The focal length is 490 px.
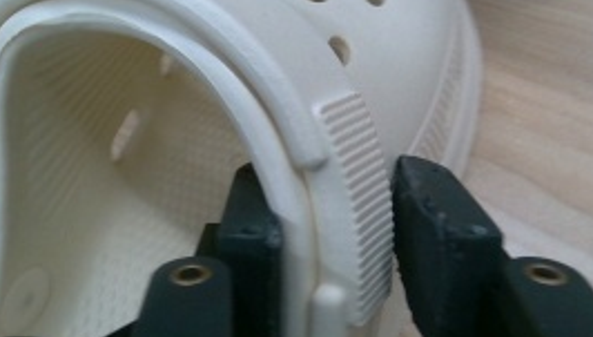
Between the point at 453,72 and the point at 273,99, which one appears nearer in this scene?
the point at 273,99

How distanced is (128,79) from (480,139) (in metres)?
0.11

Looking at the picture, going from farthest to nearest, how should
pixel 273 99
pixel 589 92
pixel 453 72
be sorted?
pixel 589 92, pixel 453 72, pixel 273 99

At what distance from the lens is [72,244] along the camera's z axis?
0.457ft

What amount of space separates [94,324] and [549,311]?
0.13m

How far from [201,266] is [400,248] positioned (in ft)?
0.12

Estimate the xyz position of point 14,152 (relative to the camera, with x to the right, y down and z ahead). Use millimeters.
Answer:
(-60, -3, 104)

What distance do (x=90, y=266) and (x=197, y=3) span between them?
0.330ft

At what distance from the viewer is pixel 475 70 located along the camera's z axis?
163 mm

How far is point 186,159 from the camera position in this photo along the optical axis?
16.6 cm

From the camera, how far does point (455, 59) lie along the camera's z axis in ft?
0.46

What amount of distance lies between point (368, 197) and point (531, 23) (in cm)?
13.5

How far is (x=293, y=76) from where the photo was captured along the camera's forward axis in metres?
0.08

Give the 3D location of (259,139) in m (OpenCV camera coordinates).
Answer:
(-0.006, -0.005, 0.080)

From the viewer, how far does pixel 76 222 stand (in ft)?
0.46

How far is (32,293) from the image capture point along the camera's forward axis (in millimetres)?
126

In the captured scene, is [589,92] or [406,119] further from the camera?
[589,92]

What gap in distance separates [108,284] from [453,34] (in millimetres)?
127

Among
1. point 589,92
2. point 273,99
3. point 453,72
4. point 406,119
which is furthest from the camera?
point 589,92

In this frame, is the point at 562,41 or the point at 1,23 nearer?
the point at 1,23

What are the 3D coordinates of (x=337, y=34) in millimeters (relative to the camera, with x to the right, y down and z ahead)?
(9, -29, 106)

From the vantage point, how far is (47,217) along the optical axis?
0.410ft

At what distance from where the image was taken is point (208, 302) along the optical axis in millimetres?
64
